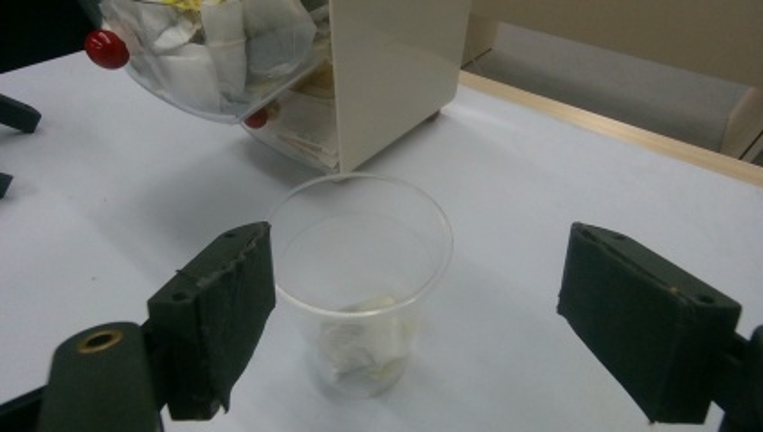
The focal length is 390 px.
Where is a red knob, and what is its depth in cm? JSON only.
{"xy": [107, 51], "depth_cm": 18.2}
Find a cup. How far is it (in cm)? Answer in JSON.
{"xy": [341, 211], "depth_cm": 17.4}
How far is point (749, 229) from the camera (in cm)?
27.9
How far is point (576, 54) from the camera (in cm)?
218.1
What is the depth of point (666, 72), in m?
2.05
